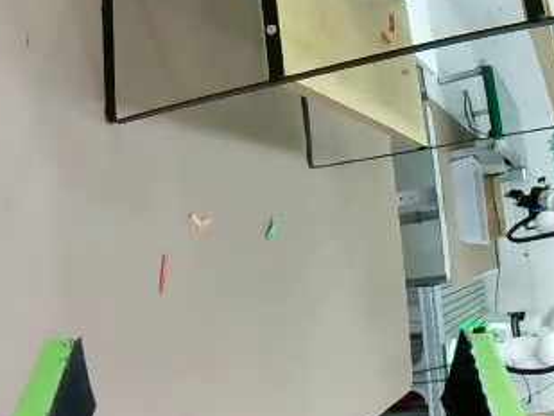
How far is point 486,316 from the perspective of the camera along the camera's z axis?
109.50 inches

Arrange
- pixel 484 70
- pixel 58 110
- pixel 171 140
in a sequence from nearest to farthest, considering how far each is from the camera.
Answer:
pixel 58 110 < pixel 171 140 < pixel 484 70

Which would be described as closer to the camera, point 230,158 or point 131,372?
point 131,372

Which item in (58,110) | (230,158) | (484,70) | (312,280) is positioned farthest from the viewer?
(484,70)

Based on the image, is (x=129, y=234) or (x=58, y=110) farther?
(x=129, y=234)

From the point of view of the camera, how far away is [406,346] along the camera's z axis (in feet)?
3.810

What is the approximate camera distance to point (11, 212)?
1.355 ft

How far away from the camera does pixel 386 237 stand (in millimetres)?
1121

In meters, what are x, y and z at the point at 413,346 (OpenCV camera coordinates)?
(0.464, 0.473, 2.144)

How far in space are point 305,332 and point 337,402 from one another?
0.136 metres

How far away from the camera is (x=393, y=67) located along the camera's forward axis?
69.3cm

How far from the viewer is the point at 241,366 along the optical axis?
651 mm

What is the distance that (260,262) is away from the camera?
0.712 metres

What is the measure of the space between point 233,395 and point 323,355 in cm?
22.6

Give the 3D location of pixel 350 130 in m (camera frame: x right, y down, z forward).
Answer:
(0.117, -0.123, 1.021)

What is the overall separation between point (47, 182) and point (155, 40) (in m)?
0.201

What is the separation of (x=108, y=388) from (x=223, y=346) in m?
0.167

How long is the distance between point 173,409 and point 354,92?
1.048 feet

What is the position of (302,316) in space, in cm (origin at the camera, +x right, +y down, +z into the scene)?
(3.1, 13.2, 78.5)

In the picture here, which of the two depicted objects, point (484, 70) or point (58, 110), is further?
point (484, 70)

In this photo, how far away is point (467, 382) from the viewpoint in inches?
5.16

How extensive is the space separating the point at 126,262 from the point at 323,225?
0.410 metres

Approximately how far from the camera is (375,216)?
42.29 inches
